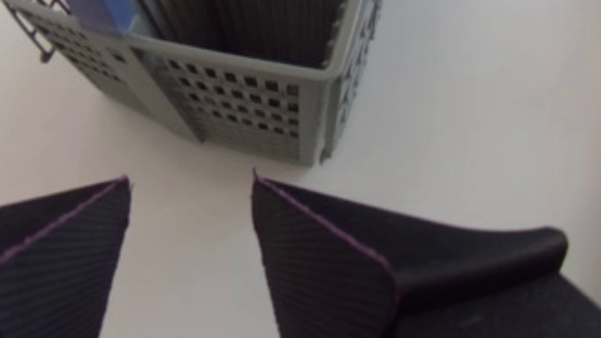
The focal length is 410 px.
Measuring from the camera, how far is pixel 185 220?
0.219m

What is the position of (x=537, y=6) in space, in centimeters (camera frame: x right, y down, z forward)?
(18.3, -10.3, 25.4)

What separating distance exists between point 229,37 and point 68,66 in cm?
12.6

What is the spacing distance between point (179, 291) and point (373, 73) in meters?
0.164

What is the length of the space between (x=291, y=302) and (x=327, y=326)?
0.76 inches

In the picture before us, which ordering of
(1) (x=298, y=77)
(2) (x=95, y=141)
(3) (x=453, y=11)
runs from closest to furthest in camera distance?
(1) (x=298, y=77) → (2) (x=95, y=141) → (3) (x=453, y=11)

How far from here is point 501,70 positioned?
9.53 inches

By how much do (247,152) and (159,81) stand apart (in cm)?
8.7

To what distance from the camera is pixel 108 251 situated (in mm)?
89

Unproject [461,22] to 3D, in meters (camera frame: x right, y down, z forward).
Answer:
(0.111, -0.088, 0.250)

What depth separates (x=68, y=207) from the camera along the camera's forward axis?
69 millimetres

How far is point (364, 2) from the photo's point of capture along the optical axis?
0.128 m

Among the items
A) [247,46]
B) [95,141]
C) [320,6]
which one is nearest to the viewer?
[320,6]

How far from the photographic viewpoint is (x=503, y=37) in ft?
0.813

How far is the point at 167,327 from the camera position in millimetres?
205

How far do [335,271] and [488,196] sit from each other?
186 mm

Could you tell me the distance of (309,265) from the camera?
0.080 metres

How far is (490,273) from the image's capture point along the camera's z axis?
0.051 meters

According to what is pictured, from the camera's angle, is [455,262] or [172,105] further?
[172,105]

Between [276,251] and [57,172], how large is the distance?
18.9 cm

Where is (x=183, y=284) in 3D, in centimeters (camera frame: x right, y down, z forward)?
(-5.9, 6.3, 21.1)

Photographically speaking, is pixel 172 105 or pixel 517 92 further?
pixel 517 92

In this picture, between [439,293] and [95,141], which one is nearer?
[439,293]
